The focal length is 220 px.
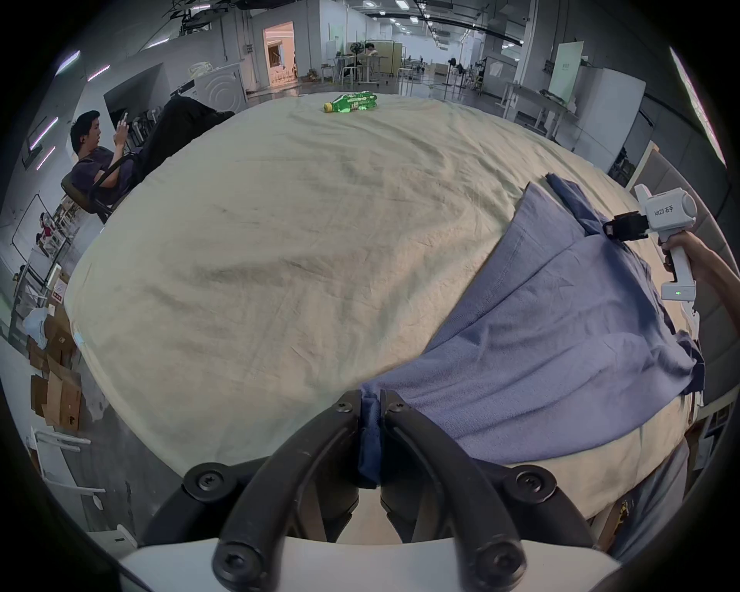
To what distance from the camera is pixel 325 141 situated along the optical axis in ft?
1.054

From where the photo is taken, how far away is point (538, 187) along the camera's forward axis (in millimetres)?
267

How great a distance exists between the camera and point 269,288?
16.9 cm

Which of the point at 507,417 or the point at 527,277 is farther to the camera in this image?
the point at 527,277

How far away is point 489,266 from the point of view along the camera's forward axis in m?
0.182

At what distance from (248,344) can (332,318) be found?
67 millimetres

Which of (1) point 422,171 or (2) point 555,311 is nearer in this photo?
(2) point 555,311

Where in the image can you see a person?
[100, 160]

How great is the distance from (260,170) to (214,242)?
152 millimetres

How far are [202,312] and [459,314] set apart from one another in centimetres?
21.4

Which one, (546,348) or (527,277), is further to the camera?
(527,277)

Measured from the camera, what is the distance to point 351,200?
226 millimetres

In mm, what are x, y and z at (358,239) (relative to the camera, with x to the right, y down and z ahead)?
(-11, -53, 196)

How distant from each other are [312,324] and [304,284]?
0.118 feet

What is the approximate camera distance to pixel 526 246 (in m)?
0.196

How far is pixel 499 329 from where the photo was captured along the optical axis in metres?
0.151

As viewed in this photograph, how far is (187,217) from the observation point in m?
0.221

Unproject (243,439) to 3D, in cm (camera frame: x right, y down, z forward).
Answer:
(-8.5, 9.6, 11.2)
